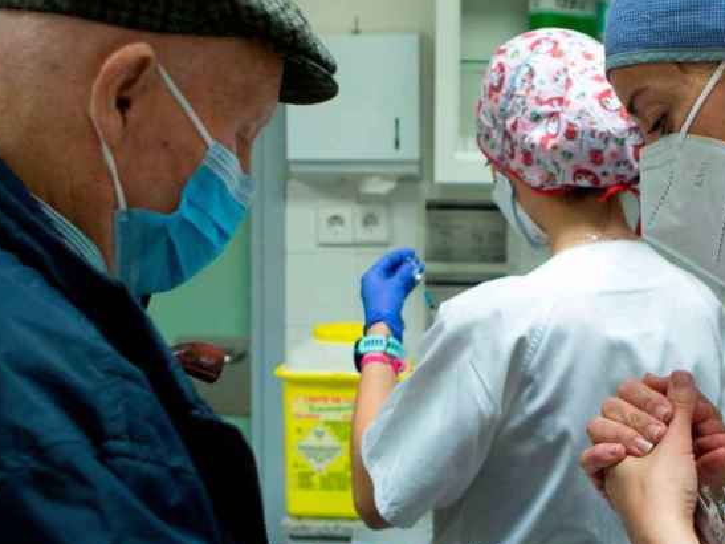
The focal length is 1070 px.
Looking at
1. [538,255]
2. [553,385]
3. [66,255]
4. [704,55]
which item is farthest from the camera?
[538,255]

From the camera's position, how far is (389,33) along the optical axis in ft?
8.31

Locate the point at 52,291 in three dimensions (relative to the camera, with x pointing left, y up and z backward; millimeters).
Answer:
(203, -12, -725)

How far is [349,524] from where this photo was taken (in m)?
2.33

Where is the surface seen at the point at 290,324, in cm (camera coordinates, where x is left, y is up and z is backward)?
(17, -13, -263)

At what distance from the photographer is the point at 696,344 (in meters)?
1.36

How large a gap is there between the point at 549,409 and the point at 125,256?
2.00 feet

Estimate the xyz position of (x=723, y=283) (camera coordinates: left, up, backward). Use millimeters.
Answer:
(-395, -13, -1151)

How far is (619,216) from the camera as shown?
4.70 feet

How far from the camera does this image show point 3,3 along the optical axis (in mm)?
791

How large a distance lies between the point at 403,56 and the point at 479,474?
1.33 metres

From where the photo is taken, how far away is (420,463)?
4.34 feet

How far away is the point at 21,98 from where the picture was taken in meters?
0.79

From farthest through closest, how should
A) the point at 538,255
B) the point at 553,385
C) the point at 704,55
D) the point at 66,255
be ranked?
the point at 538,255 → the point at 553,385 → the point at 704,55 → the point at 66,255

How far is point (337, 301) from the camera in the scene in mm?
2619

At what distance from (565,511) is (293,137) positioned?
1356 mm

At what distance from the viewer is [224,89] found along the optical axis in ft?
2.84

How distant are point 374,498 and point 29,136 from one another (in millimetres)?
738

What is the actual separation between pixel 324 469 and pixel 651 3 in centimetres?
153

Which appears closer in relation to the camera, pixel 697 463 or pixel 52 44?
pixel 52 44

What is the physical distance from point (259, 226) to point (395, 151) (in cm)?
41

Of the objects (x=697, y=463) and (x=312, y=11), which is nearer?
(x=697, y=463)

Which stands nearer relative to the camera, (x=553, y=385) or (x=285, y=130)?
(x=553, y=385)
